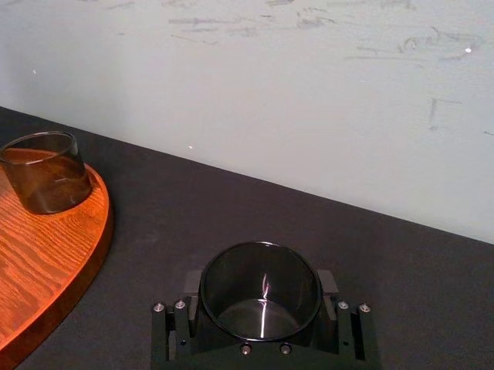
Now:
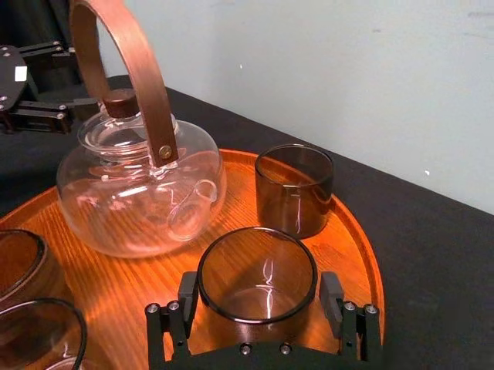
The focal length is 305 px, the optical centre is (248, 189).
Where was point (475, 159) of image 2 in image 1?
[210, 130]
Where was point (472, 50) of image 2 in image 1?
[180, 47]
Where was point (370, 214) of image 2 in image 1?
[134, 185]
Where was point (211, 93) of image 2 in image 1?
[16, 100]
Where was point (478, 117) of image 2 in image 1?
[201, 97]
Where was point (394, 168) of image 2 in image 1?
[169, 147]
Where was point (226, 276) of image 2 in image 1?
out of view
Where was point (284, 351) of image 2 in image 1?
on the gripper
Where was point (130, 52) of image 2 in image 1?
out of view
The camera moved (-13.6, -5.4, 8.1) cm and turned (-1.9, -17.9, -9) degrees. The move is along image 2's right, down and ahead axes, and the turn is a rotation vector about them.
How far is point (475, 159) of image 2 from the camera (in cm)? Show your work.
Match in image 1: (210, 130)
Lens distortion: small
With the camera's turn undone = (210, 130) rotated by (1.9, 17.9, 9) degrees = (317, 121)
Shift in x = 317 - 475 = -158 px
Pixels from centre = 317 - 248 = 69 px
Depth = (focal length * move right - pixels from centre * move ahead) / shift = (305 * (-13.6) - 69 * 8.1) / (-158) = (-4148 - 558.9) / (-158) = -4706.9 / (-158) = 29.8 cm
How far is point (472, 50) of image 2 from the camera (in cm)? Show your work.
Match in image 1: (180, 47)
Lens distortion: small
With the camera's turn undone = (180, 47) rotated by (1.9, 17.9, 9) degrees = (300, 34)
Shift in x = 300 - 472 = -172 px
Pixels from centre = 300 - 248 = 52 px
Depth = (focal length * move right - pixels from centre * move ahead) / shift = (305 * (-13.6) - 52 * 8.1) / (-172) = (-4148 - 421.2) / (-172) = -4569.2 / (-172) = 26.6 cm
